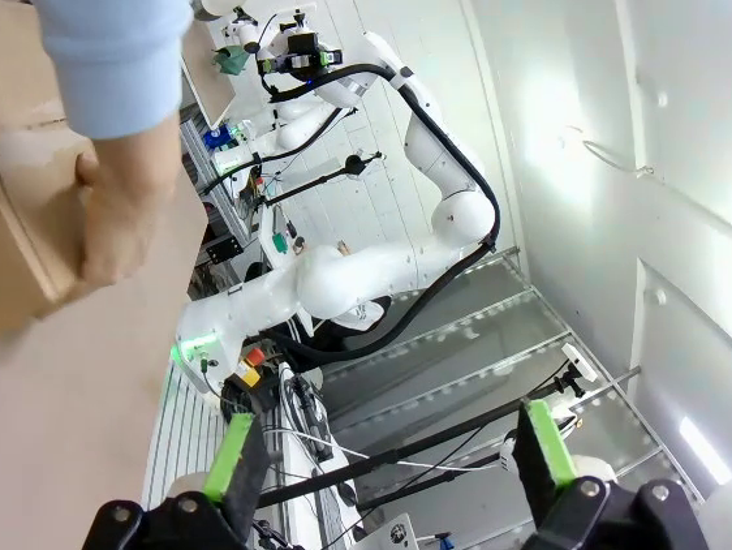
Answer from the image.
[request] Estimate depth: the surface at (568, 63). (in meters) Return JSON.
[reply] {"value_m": 2.43}
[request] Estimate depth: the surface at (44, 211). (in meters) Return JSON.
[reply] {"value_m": 0.27}
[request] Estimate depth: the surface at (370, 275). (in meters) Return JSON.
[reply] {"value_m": 0.90}
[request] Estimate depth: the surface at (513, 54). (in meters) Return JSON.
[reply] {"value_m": 2.92}
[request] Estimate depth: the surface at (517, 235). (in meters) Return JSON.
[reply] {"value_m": 4.09}
